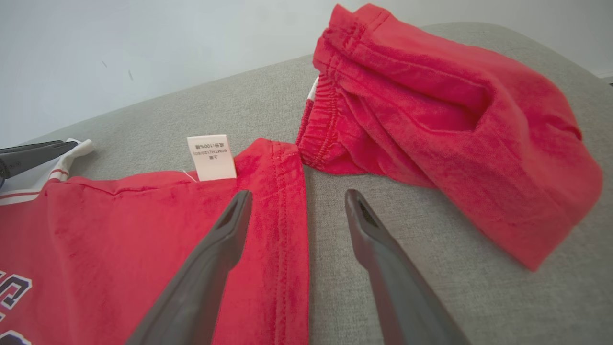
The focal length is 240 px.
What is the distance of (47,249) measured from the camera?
0.566ft

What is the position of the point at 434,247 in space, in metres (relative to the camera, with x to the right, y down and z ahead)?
(0.063, 0.028, 0.115)

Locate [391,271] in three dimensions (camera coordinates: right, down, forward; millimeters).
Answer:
(24, 23, 68)

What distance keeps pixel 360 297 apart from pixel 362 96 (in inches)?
3.84

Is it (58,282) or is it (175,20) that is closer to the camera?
(58,282)

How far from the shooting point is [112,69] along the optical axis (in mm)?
441

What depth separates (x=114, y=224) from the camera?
0.172 m

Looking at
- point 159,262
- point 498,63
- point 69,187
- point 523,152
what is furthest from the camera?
point 69,187

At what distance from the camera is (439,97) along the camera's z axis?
0.108 meters

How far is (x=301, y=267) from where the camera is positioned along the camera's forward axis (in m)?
0.121

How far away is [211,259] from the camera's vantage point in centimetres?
7.3

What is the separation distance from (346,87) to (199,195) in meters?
0.115

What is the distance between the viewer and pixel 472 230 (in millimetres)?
116

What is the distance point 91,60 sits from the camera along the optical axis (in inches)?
16.83

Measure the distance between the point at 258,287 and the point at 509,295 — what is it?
11.3cm

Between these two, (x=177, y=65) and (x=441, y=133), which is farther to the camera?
(x=177, y=65)

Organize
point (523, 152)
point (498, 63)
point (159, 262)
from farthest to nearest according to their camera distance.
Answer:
point (159, 262) > point (498, 63) > point (523, 152)

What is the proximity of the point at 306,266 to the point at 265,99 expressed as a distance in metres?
0.188

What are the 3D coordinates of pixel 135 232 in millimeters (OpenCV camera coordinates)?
(-120, 29, 164)

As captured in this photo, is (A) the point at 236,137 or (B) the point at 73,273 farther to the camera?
(A) the point at 236,137

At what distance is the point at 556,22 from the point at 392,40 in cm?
52.0

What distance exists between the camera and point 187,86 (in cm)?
46.9

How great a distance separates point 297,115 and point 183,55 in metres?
0.359
